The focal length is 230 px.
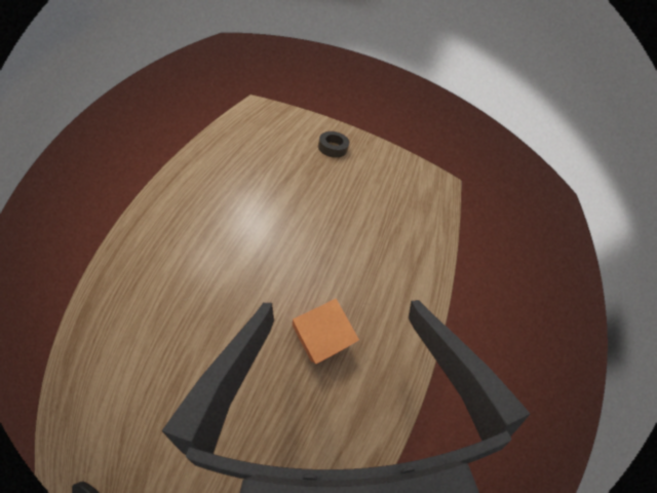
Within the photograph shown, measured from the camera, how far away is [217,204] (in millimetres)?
303

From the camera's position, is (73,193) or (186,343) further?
(73,193)

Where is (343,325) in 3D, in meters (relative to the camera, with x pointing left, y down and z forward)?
(-0.014, 0.076, 0.215)

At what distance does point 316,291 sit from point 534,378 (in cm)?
213.4

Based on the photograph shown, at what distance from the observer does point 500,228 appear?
5.593 feet

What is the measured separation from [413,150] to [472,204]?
0.73 m

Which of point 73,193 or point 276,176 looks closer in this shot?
point 276,176

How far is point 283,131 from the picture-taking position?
0.39 meters

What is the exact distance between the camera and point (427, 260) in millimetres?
320

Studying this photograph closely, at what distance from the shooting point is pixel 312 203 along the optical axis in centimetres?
32.9

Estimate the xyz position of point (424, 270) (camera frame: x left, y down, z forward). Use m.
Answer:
(-0.138, 0.035, 0.312)

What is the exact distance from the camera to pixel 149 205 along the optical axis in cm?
28.2

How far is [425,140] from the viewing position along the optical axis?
6.718 ft

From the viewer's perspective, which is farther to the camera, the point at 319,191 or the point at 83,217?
the point at 83,217

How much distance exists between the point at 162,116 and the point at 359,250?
256.8 centimetres

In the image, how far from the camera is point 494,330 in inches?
49.64

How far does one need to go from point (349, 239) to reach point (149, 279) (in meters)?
0.28
